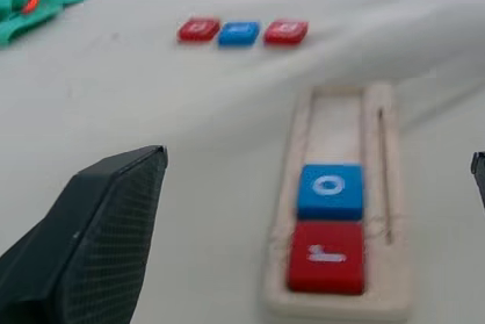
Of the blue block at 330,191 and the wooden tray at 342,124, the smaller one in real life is the blue block.
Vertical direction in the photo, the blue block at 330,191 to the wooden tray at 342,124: up.
